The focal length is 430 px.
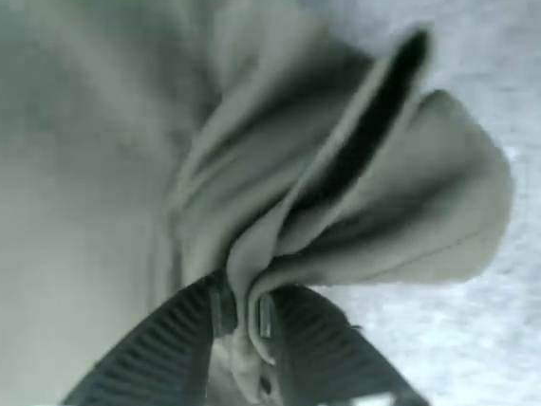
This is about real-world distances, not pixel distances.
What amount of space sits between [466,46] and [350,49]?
37mm

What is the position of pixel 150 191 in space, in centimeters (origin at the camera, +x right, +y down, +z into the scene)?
(-4.1, -0.4, 14.6)

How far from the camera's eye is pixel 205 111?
0.14 m

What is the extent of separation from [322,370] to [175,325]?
37 mm

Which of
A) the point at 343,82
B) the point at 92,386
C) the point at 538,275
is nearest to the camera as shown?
the point at 92,386

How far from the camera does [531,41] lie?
0.13m

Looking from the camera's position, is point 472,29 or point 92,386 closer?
point 92,386

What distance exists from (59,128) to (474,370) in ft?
0.60

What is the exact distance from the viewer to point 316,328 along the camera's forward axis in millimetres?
104

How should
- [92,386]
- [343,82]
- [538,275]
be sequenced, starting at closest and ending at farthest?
[92,386] → [343,82] → [538,275]

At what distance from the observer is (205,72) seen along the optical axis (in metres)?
0.13

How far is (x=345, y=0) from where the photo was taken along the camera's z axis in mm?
131

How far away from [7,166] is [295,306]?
0.11 meters

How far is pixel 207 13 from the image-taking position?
124 millimetres

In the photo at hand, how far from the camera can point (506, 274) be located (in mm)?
160

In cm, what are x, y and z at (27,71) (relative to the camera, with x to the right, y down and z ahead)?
(-7.6, -4.1, 13.4)

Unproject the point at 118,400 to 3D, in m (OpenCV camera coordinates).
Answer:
(-0.029, 0.038, 0.081)

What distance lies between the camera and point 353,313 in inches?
6.61

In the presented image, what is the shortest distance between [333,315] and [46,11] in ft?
0.39

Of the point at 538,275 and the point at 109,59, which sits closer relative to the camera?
the point at 109,59

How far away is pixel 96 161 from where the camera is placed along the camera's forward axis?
14.3cm

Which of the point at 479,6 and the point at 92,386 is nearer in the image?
the point at 92,386

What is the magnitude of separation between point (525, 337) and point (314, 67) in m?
0.13
